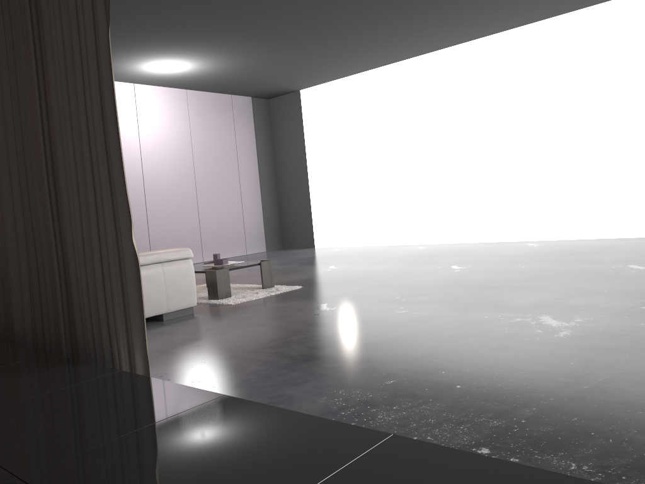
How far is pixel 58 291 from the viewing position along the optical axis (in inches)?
93.6

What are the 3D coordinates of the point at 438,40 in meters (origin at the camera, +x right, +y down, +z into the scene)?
(1.67, -2.52, 8.05)

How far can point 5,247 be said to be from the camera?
272 cm

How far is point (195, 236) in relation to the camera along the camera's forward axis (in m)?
9.59

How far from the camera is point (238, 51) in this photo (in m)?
7.71

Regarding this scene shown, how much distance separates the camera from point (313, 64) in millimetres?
8774

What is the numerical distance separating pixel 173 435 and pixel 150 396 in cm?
31

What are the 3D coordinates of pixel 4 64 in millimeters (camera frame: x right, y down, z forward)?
(-1493, -702, 2615)

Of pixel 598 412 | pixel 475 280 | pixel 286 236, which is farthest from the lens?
pixel 286 236

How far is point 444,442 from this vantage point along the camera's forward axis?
1717 mm

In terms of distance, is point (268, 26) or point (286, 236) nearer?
point (268, 26)

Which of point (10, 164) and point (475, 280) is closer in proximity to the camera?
point (10, 164)

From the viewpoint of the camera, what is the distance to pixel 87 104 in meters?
2.10

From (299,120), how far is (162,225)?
10.8ft

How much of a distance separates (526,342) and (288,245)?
27.9ft

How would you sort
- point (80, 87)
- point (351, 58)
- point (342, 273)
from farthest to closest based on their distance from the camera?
point (351, 58) → point (342, 273) → point (80, 87)

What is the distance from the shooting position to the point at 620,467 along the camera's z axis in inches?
57.7

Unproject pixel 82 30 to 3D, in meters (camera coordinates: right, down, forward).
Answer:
(-0.90, -0.69, 2.10)

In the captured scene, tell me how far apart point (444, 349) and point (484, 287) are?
1.80 meters

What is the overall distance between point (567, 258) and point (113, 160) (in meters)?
5.00

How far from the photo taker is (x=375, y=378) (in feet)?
7.87

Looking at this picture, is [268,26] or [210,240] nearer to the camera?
[268,26]

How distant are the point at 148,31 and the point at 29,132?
4525 mm
